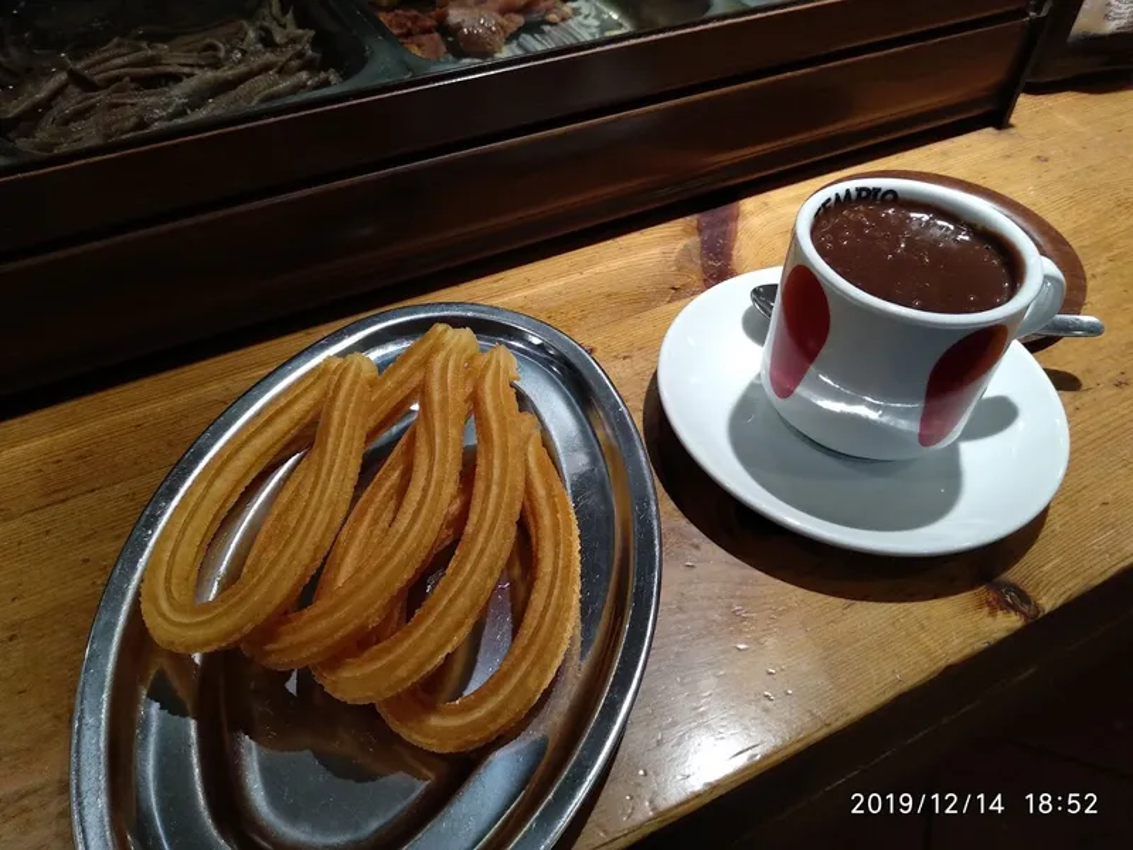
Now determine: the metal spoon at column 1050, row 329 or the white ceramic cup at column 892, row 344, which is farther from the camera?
The metal spoon.

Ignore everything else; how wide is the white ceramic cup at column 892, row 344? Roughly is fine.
4 inches.

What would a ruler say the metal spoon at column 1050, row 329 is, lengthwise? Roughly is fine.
5 inches.

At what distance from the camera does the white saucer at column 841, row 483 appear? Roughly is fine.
15 inches.

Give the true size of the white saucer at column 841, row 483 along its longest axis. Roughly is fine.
6 inches.

